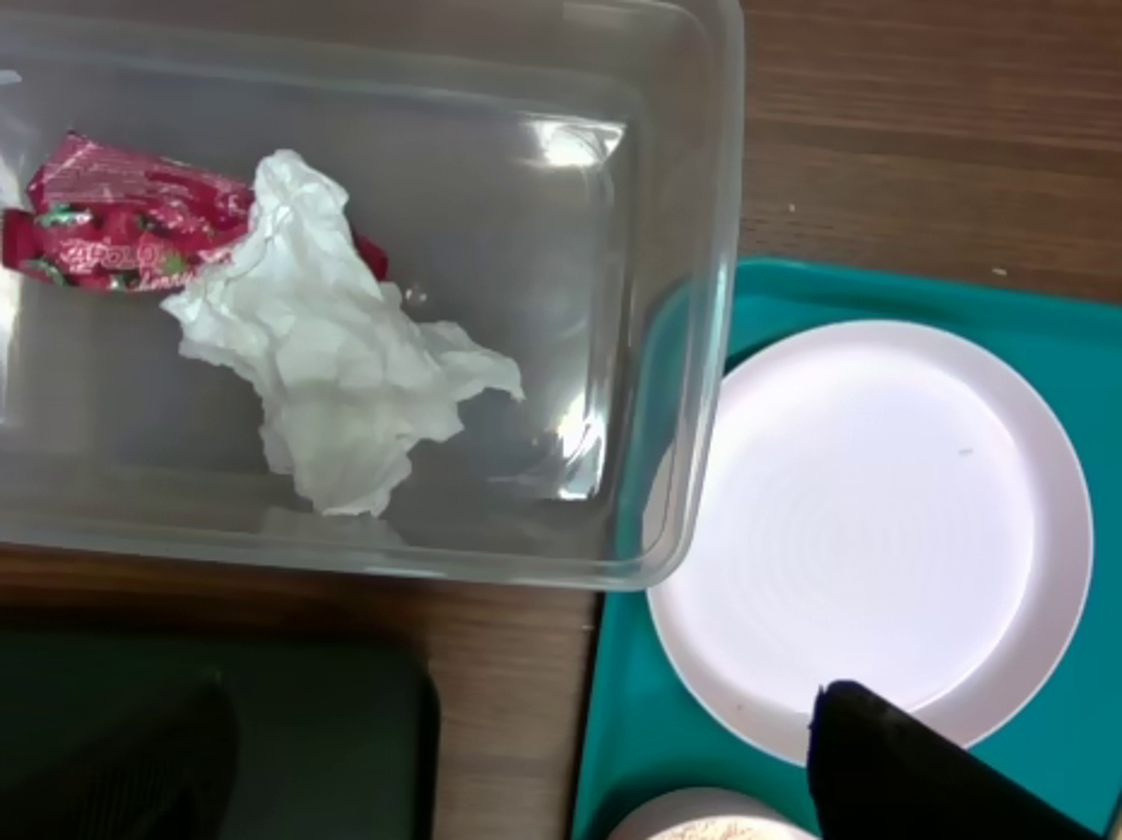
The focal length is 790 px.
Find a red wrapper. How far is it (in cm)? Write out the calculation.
Location: (136, 217)
Edges: (106, 290), (144, 155)
Size in pixels = sqrt((144 - 106)**2 + (290 - 155)**2) = 140 px
Physical size ~ 5.1 cm
Depth = focal length * physical size / size in pixels = 790 * 5.1 / 140 = 28.8 cm
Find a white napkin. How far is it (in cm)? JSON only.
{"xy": [362, 376], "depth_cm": 28.4}
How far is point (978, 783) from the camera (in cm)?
6.7
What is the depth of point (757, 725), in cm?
32.6
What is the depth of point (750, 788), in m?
0.340
